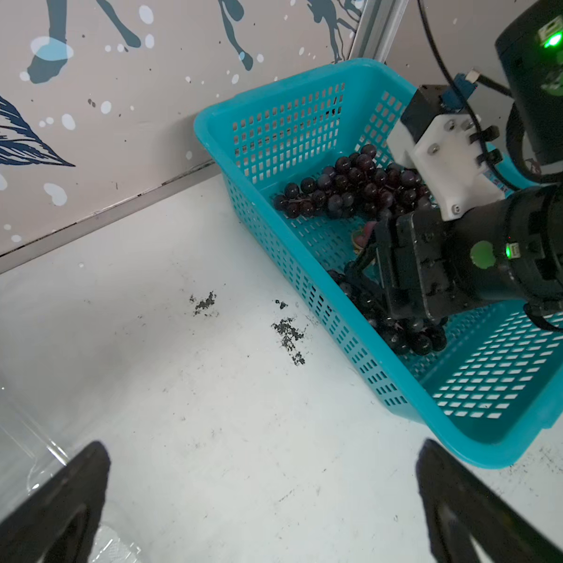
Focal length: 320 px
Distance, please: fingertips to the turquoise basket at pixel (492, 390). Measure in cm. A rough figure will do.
~23 cm
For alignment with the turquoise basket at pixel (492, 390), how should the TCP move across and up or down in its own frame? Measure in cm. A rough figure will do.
right 18 cm, then down 10 cm
